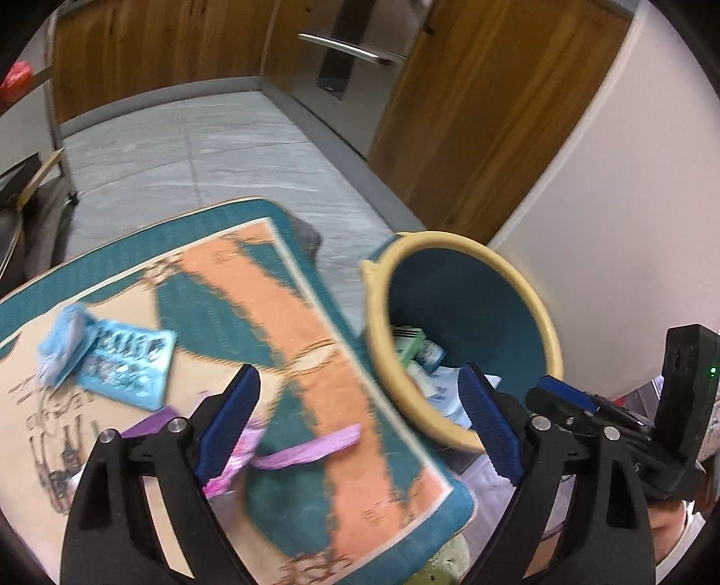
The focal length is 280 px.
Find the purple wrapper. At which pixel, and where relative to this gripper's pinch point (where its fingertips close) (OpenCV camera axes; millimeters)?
(310, 447), offset (-31, 70, 38)

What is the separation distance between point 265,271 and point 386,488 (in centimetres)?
21.9

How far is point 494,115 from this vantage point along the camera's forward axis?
367 millimetres

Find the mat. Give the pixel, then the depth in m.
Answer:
(278, 342), 0.223 m

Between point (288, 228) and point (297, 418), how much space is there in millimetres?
203

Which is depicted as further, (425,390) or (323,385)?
(425,390)

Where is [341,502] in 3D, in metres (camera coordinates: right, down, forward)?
(-0.011, 0.152, 0.161)

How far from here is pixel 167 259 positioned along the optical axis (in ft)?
0.755

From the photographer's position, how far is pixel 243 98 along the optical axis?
105.5cm

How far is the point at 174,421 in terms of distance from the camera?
0.066 meters

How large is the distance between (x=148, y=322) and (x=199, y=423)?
18.5 centimetres

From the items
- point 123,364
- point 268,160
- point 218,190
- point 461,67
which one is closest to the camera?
point 123,364

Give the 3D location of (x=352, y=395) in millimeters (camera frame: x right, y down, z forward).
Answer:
(-3, 80, 212)

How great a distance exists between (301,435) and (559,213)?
14.37 inches

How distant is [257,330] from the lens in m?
0.223

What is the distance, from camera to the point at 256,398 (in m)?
0.105

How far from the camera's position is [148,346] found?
0.177 m

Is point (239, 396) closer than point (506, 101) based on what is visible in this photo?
Yes

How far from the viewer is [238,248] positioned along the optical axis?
0.855ft

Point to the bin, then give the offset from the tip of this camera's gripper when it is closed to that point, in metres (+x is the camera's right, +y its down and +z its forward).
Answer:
[455,242], offset (0.123, -0.101, 0.197)
